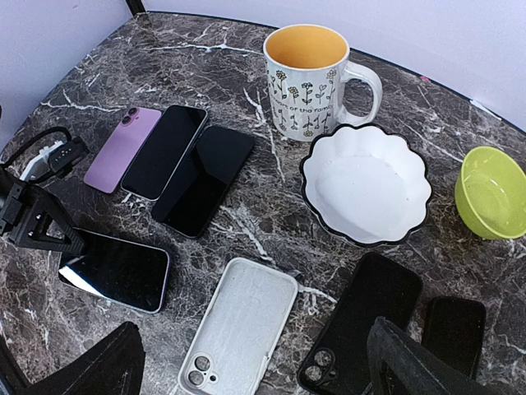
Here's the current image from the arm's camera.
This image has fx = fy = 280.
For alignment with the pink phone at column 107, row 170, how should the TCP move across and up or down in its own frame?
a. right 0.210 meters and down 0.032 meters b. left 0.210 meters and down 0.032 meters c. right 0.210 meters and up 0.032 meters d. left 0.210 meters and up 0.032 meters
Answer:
b.
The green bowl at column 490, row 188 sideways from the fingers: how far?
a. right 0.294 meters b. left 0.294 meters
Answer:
a.
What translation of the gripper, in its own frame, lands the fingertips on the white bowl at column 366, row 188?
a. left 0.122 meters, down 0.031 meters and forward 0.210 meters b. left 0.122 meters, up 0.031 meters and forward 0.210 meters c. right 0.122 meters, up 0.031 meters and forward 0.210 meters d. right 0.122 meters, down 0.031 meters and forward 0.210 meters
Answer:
d.
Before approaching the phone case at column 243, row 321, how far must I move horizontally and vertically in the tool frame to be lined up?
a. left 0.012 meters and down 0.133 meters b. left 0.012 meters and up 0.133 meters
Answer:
a.
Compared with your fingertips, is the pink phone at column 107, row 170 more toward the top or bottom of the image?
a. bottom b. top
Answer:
b.
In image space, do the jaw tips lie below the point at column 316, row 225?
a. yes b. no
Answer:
a.
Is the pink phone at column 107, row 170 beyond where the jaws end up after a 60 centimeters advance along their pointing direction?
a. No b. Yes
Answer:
a.
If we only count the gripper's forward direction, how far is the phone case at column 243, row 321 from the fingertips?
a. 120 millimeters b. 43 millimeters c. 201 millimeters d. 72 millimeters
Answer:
a.
